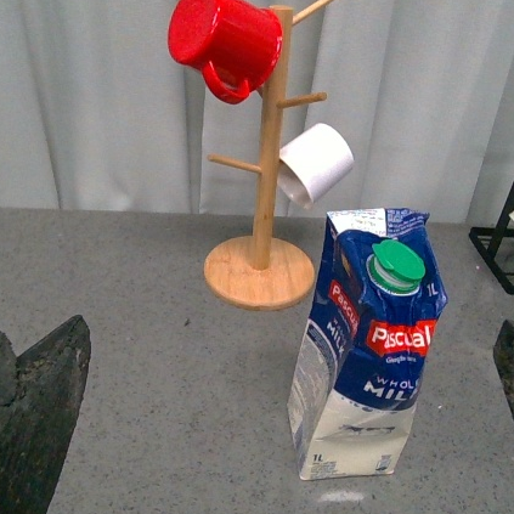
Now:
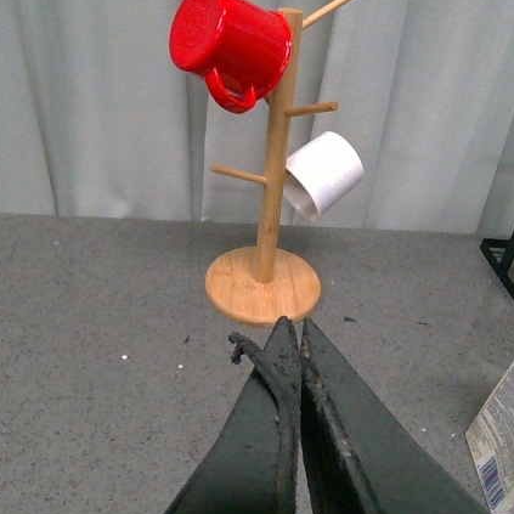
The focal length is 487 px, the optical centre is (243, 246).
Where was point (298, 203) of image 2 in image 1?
[292, 192]
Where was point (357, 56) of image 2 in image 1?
[347, 52]
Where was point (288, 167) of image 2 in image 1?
[281, 157]
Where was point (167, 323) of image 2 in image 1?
[167, 308]
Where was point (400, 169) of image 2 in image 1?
[390, 161]
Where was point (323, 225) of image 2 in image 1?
[317, 215]
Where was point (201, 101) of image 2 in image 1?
[198, 96]
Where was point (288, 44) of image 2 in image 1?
[279, 39]
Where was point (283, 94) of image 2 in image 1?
[276, 87]
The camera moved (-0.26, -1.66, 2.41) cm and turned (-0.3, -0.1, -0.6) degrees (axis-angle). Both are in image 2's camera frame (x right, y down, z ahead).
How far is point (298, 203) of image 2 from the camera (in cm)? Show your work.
Same point in image 1: (292, 192)
Lens distortion: small
Without the rotation = (292, 192) rotated by (0.3, 0.1, 0.6) degrees = (293, 190)
Shift in y = 190 − 203 = -13 px
Pixels from centre = 190 − 246 = -56 px
Depth = (focal length × move down − pixels from centre × move ahead) ÷ shift = (487 × (-1.66) − (-56) × 2.41) ÷ (-13) = (-808.42 − (-134.96)) ÷ (-13) = -673.46 ÷ (-13) = 51.8 cm
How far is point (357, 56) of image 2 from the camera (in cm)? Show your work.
Same point in image 1: (347, 52)
Lens distortion: small
Without the rotation = (347, 52) rotated by (0.3, 0.1, 0.6) degrees = (350, 50)
Shift in x = 350 − 357 = -7 px, too small to triangulate
Depth ≈ 53.2 cm
